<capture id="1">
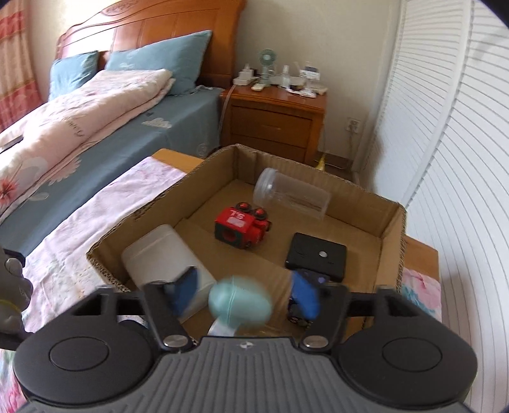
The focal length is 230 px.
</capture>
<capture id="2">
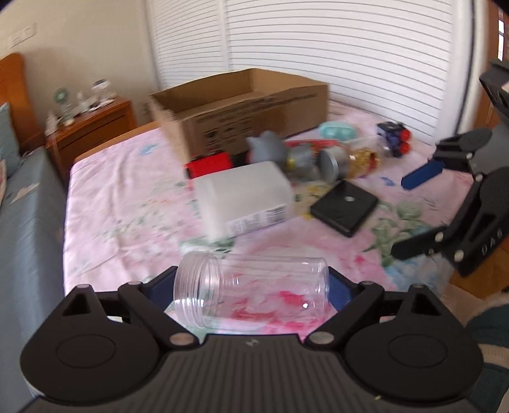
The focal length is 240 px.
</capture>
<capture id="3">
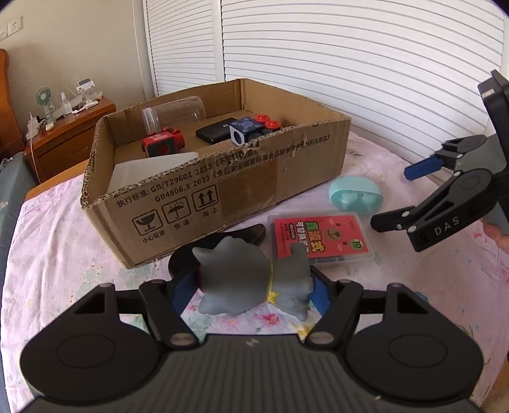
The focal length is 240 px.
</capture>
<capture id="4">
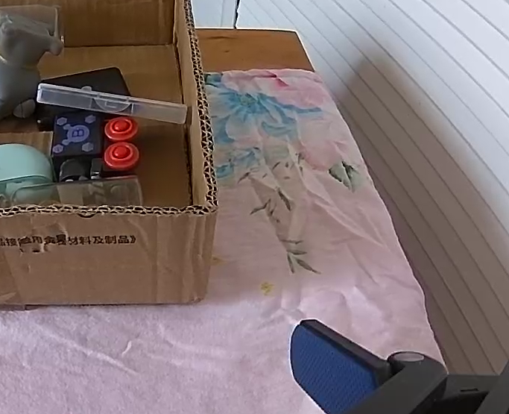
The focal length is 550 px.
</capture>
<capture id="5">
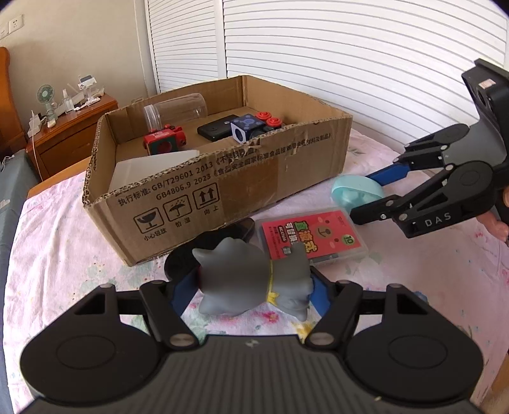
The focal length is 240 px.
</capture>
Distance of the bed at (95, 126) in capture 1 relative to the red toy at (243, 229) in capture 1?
Best guess: 73.7 cm.
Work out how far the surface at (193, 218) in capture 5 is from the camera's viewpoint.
Approximately 18.7 cm.
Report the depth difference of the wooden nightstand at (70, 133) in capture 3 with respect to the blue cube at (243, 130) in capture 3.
About 48.7 cm further away.
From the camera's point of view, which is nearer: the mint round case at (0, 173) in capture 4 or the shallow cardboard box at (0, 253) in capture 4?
The closer one is the shallow cardboard box.
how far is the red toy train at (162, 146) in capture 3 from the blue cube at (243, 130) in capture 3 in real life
The distance is about 9.7 cm.
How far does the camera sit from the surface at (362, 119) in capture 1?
The depth is 120.4 cm.
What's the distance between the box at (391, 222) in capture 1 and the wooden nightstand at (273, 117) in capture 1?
Roughly 85.6 cm in a straight line.
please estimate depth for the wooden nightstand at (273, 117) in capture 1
Depth: 98.7 cm.
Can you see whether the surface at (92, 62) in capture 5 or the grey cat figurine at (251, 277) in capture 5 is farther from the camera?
Probably the surface at (92, 62) in capture 5.
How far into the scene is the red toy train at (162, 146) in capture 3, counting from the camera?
Estimated at 25.8 cm.
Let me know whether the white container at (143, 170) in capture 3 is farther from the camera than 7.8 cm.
yes
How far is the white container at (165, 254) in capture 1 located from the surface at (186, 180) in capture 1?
Close to 9.9 cm.
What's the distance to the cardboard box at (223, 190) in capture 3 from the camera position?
Approximately 18.4 cm.
